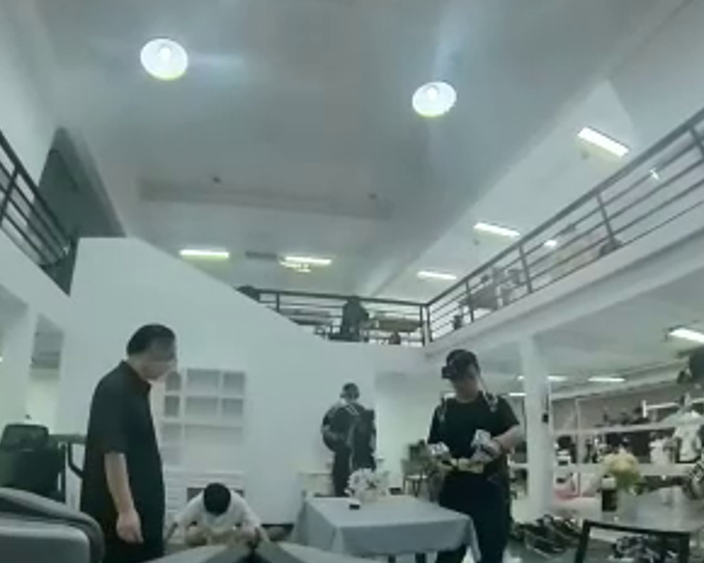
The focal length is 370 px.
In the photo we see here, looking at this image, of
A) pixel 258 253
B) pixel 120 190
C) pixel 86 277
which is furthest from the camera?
pixel 258 253

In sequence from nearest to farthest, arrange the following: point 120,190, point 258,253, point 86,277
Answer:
point 86,277
point 120,190
point 258,253

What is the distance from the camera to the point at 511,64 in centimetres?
532.0

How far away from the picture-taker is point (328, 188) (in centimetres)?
751.3

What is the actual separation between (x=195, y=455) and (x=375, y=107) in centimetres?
580.6

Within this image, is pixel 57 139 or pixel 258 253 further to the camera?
pixel 258 253

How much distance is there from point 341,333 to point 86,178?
562.6 cm

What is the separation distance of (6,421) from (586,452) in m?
7.842

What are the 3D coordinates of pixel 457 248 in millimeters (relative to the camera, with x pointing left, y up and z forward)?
(-2713, 868, 9774)

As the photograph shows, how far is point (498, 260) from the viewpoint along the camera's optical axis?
648.2 cm

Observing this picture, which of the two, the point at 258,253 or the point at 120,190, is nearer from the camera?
the point at 120,190

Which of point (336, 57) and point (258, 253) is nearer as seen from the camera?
point (336, 57)

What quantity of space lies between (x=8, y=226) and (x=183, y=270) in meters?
2.324

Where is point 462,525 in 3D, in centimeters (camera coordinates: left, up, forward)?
(-67.3, -127.8, 175.3)

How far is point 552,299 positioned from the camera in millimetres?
4859

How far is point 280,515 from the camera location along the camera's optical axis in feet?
13.109

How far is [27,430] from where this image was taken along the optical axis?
5.875 ft

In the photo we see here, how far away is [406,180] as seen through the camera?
755.5 cm

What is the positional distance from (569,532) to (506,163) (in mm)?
5784

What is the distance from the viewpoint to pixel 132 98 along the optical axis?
4731mm

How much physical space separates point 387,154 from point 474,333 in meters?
3.509

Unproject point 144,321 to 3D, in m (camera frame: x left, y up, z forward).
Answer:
(2.655, -0.449, 4.197)

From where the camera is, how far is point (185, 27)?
13.544 feet
